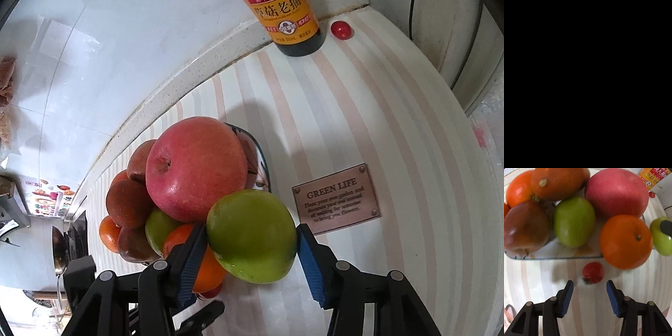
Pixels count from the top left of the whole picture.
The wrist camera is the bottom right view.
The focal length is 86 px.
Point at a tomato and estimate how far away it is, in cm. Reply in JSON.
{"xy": [593, 272], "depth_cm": 11.9}
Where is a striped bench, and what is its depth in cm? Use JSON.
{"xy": [532, 283], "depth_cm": 11.5}
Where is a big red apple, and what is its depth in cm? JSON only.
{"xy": [617, 191], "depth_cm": 6.8}
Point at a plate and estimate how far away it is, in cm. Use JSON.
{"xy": [555, 256], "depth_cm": 12.4}
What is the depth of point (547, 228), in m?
0.092
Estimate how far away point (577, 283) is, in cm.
13.0
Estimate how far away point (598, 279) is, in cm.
12.2
